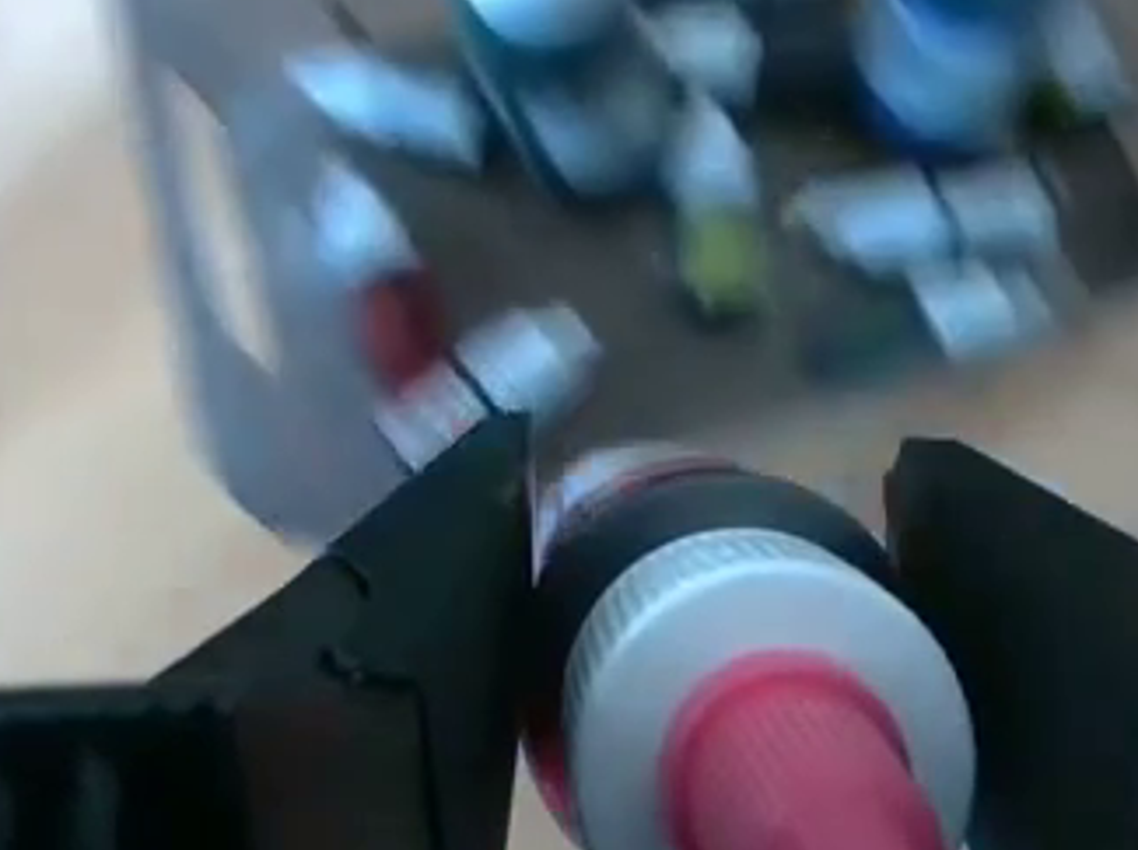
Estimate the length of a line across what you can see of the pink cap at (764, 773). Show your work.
Actual size ≈ 1.5 cm
Edges: (663, 773), (908, 773)
Size in pixels = 908 - 663 = 245 px
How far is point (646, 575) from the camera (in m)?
0.076
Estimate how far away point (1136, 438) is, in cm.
23.8
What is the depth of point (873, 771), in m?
0.061
